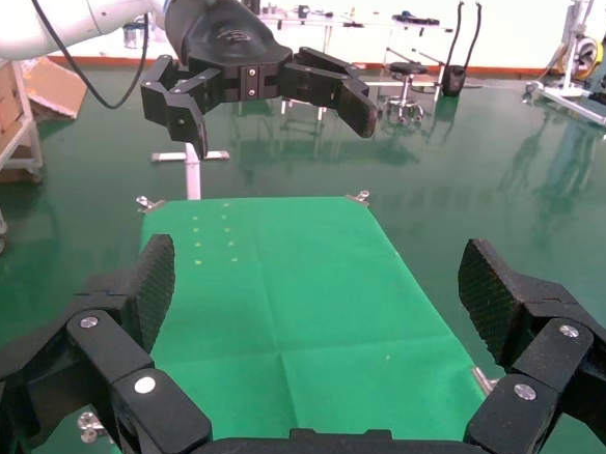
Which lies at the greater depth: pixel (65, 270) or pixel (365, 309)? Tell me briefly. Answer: Looks like pixel (65, 270).
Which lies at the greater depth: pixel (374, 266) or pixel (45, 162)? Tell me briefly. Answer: Looks like pixel (45, 162).
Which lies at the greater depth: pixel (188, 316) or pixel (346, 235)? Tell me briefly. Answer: Looks like pixel (346, 235).
